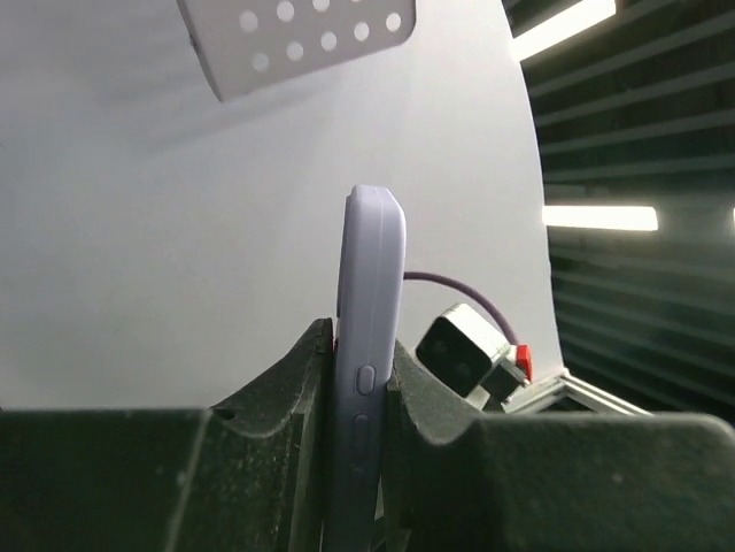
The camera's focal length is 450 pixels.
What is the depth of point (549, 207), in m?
2.488
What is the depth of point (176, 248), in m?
0.689
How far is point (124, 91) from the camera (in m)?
0.642
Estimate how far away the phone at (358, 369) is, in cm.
9.8
